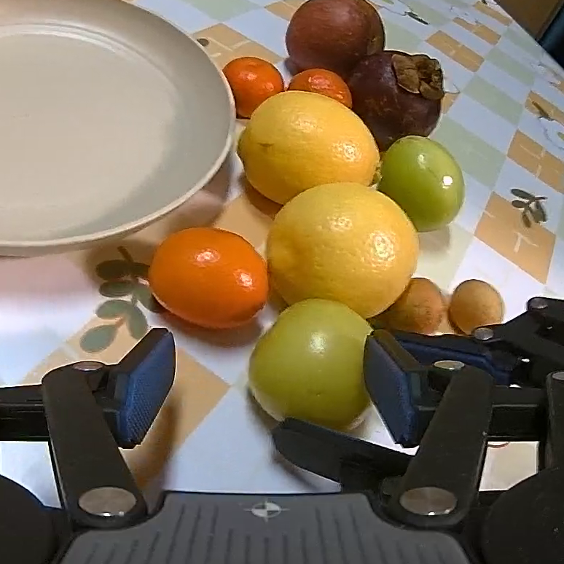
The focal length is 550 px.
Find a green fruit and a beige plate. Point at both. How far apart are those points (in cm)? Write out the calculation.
Green fruit: at (312, 365), depth ≈ 16.6 cm
Beige plate: at (24, 114), depth ≈ 24.6 cm
Gap in the image plane ≈ 16.5 cm
Depth gap = 24.6 - 16.6 = 8.0 cm
Total distance = √(gap in the image plane² + depth gap²) = √(16.5² + 8.0²) = 18.3 cm
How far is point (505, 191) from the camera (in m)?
0.35
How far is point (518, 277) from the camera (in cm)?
29.1
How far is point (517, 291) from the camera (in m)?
0.28
